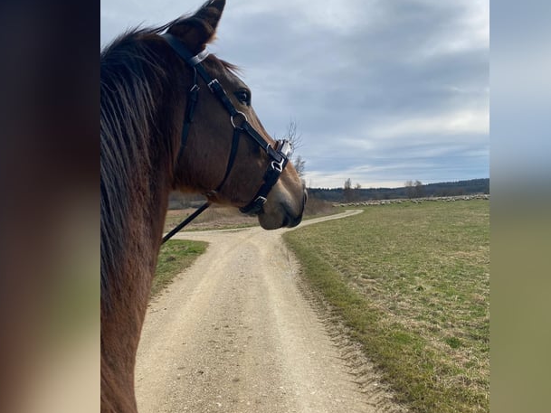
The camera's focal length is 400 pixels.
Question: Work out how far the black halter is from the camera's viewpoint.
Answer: around 39.6 in

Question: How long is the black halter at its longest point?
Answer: around 20.1 in

